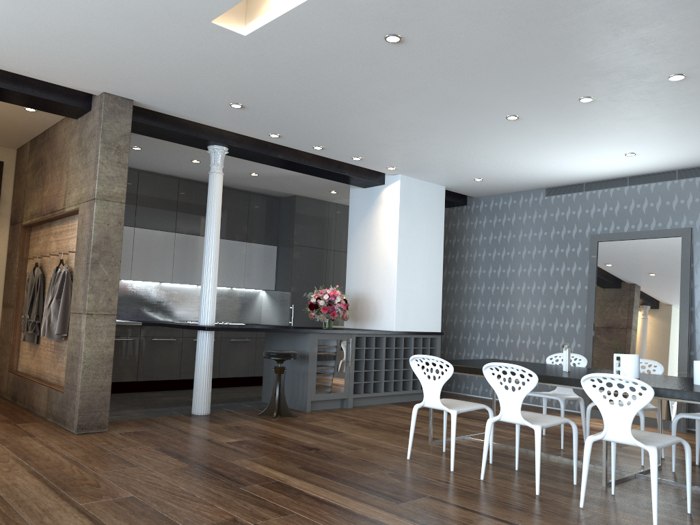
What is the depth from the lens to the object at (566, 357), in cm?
498.1
